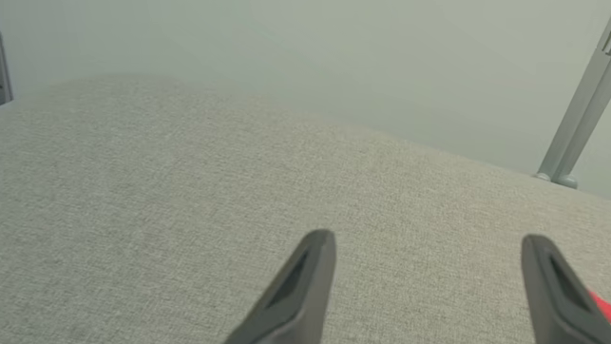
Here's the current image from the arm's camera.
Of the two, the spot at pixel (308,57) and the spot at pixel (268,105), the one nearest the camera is the spot at pixel (268,105).
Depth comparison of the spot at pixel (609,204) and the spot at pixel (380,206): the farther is the spot at pixel (609,204).
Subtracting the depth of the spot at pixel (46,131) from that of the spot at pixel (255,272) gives -11.5 centimetres.
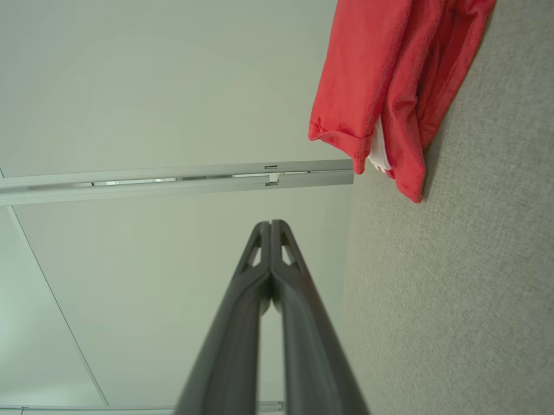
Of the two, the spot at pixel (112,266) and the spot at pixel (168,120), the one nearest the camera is the spot at pixel (168,120).
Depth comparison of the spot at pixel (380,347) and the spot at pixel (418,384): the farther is the spot at pixel (380,347).
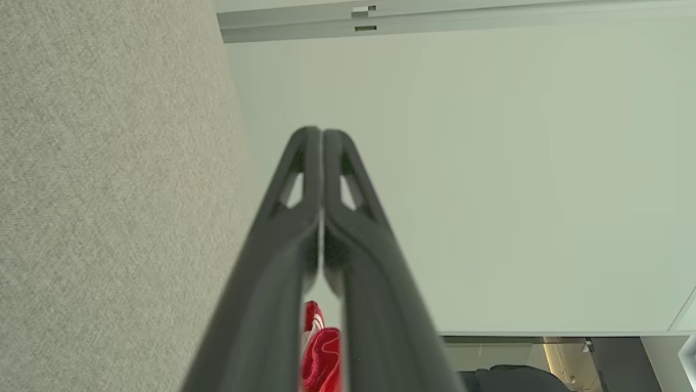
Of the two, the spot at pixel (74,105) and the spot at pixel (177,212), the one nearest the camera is the spot at pixel (74,105).
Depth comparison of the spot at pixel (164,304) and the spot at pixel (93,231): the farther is the spot at pixel (164,304).
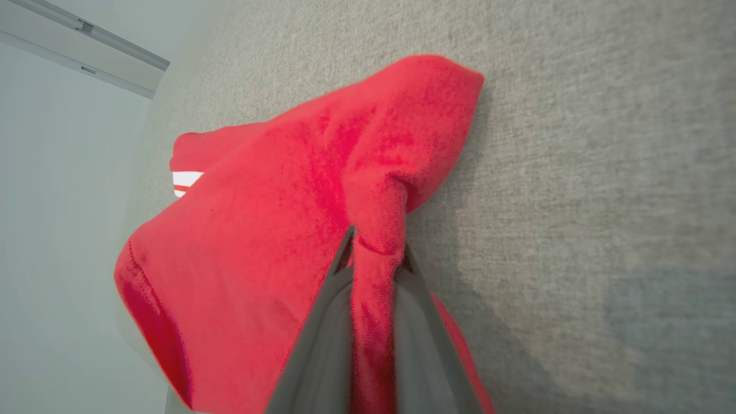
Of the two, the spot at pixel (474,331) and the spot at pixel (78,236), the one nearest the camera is the spot at pixel (474,331).
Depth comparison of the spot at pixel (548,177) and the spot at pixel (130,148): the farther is the spot at pixel (130,148).
